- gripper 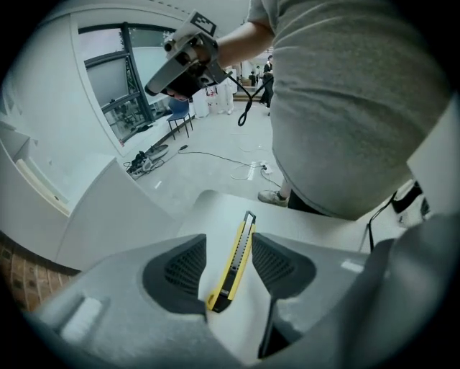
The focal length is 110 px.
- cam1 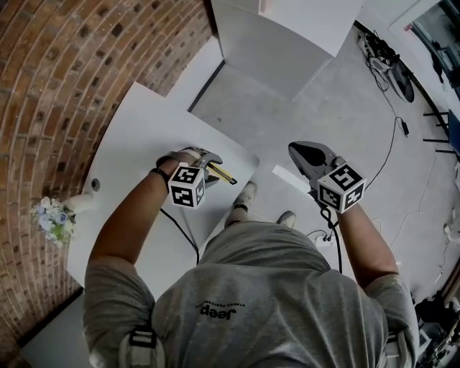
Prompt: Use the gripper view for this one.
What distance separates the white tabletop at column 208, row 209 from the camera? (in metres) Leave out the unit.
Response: 0.23

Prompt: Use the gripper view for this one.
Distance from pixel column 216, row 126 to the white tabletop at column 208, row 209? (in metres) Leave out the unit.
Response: 2.26

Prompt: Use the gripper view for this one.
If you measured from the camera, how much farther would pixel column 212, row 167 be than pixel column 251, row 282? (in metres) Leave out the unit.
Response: 1.23

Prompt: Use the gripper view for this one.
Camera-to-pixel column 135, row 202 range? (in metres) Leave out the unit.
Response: 0.53

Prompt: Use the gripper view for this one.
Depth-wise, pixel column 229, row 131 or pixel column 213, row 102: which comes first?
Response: pixel column 229, row 131

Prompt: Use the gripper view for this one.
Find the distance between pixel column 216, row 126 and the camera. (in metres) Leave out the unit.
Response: 2.12

